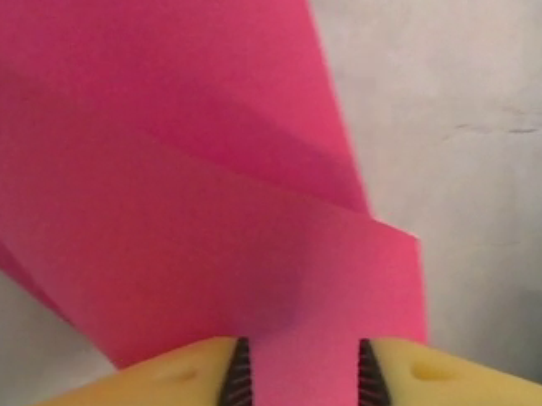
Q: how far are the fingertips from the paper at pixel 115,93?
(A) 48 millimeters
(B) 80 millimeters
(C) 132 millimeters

A

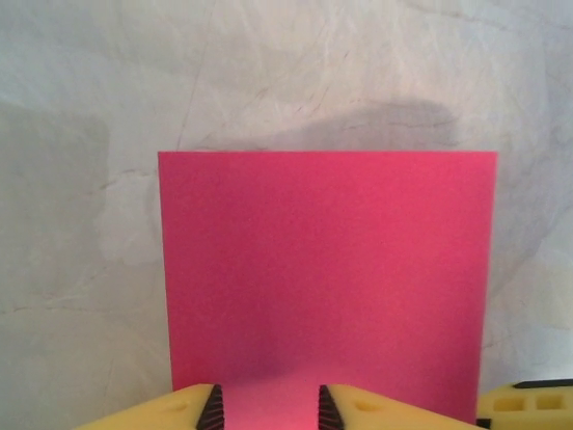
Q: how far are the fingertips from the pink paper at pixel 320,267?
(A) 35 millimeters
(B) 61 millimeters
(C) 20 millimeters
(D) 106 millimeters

A

